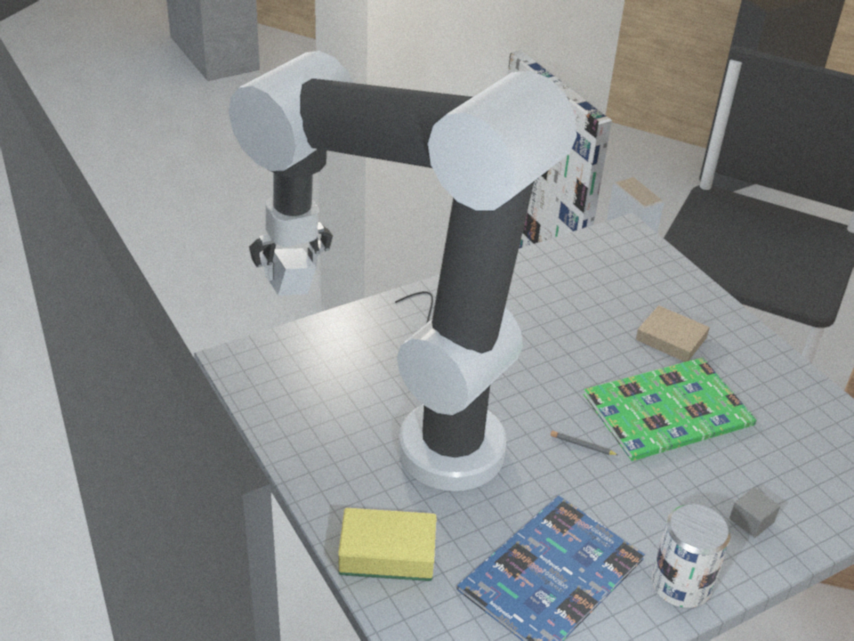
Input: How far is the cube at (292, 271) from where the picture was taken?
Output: Approximately 1.52m.
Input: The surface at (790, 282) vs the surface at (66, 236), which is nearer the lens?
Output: The surface at (66, 236).
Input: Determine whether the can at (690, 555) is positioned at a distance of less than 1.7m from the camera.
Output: Yes.
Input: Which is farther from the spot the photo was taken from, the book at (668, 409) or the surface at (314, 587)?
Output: The surface at (314, 587).
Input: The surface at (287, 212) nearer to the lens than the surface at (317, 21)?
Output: Yes.
